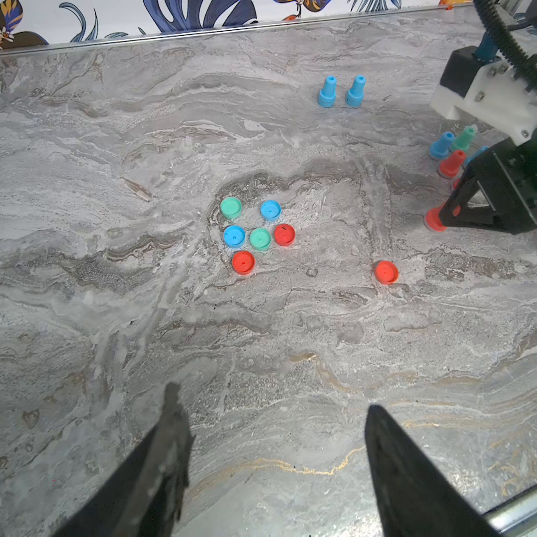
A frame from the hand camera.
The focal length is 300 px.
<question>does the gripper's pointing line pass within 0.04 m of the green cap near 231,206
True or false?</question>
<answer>False.</answer>
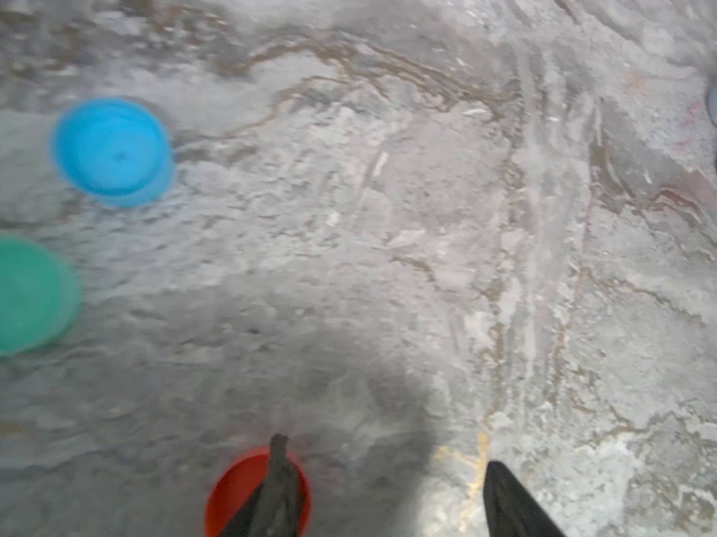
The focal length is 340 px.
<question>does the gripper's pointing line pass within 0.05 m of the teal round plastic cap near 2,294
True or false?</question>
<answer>False.</answer>
